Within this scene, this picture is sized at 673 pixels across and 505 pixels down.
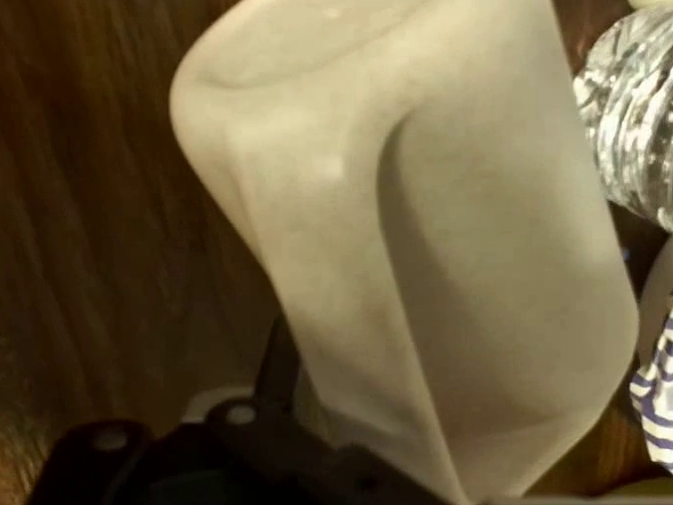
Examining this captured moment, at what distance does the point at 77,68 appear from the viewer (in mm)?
168

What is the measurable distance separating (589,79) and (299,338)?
13.3 cm

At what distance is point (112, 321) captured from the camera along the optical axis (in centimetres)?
20.1

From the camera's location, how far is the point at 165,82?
0.581 feet

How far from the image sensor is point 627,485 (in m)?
0.341

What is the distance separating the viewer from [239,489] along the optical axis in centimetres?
11.4

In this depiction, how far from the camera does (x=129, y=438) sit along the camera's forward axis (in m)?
0.109

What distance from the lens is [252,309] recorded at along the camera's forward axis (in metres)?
0.217

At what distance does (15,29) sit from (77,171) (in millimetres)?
35

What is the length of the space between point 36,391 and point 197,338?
0.145 ft

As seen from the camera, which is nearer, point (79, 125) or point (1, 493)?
point (79, 125)

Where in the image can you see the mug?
(449, 209)

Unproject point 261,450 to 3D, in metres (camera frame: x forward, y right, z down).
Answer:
(0.107, -0.011, 0.029)

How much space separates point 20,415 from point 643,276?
208 millimetres

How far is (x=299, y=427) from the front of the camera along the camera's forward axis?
11.2 cm

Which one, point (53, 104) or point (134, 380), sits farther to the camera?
point (134, 380)

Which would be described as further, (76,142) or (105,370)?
(105,370)

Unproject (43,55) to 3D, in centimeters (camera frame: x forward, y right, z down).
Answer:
(16.5, -6.5, -4.4)
